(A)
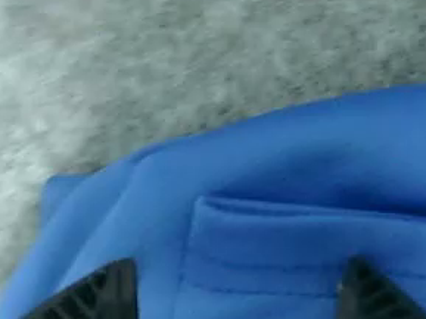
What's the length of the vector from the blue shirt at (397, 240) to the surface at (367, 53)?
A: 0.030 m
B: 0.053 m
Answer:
B
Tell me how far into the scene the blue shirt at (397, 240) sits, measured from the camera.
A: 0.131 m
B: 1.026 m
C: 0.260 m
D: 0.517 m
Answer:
A
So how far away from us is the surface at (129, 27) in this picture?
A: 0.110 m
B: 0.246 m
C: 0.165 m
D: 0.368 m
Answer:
C
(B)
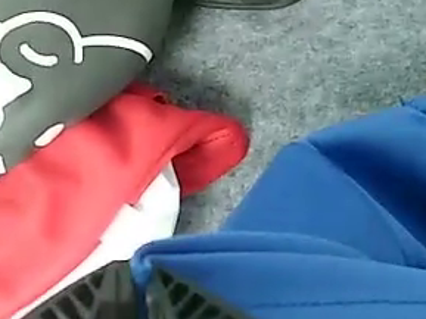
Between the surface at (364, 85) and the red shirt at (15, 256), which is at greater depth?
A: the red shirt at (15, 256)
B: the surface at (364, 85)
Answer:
B
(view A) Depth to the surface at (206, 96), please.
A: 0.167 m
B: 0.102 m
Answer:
A
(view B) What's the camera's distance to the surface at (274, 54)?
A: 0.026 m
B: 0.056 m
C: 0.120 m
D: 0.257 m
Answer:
D
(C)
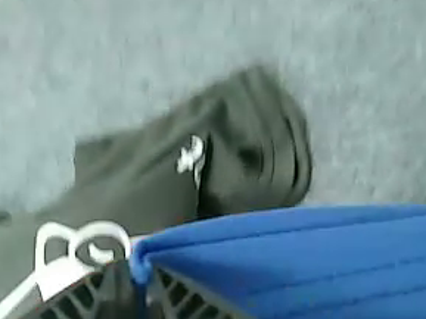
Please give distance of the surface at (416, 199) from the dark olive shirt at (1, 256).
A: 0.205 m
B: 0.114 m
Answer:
A
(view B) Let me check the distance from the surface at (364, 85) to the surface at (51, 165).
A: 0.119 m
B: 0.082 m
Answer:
A
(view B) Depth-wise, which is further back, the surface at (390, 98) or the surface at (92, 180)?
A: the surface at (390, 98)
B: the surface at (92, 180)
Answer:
A
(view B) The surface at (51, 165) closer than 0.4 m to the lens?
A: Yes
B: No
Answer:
A
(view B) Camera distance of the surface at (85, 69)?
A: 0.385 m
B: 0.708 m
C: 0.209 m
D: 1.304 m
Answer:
C
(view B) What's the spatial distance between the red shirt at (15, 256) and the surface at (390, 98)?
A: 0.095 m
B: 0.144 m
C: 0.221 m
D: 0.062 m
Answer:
B
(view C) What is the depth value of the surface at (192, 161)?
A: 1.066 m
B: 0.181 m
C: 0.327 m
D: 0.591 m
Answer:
C
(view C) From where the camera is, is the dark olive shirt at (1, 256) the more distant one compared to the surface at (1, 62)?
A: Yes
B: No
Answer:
B
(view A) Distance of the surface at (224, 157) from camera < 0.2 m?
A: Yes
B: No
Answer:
A
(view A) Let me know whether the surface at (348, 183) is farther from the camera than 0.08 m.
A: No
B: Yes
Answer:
B
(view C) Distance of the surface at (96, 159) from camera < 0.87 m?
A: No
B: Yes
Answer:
B
